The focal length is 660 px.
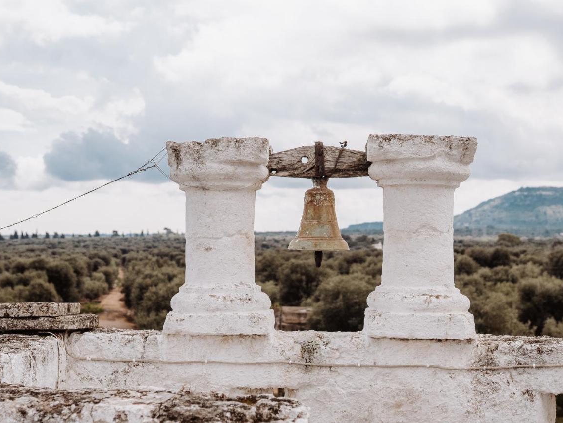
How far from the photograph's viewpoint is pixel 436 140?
3.95 m

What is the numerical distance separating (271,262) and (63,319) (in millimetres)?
21242

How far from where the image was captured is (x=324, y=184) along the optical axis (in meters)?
4.26

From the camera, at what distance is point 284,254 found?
91.2 feet

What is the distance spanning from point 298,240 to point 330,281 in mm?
13530

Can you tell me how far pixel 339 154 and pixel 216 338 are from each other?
4.52 ft

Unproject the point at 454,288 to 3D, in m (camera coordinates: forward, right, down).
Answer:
(4.07, 1.08, 0.48)

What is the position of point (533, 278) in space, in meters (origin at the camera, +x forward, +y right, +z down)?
(18.33, 7.06, 1.87)

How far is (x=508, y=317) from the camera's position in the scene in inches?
573

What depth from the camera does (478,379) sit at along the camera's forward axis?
154 inches

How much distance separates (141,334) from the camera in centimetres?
412

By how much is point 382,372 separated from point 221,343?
3.25 ft

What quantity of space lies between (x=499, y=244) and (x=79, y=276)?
82.2ft

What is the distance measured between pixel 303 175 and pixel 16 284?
2229 cm

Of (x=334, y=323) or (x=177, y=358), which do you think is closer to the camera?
(x=177, y=358)

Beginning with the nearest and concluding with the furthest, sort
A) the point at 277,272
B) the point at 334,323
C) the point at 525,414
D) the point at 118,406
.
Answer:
the point at 118,406 < the point at 525,414 < the point at 334,323 < the point at 277,272

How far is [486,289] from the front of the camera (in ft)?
59.7

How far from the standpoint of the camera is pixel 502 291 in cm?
1779

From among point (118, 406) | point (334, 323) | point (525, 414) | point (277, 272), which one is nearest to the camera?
point (118, 406)

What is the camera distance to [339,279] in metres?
17.4

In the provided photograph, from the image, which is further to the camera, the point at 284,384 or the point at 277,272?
the point at 277,272

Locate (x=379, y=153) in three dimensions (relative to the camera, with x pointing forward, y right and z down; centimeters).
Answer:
(396, 59, -35)

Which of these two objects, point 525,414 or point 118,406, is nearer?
point 118,406
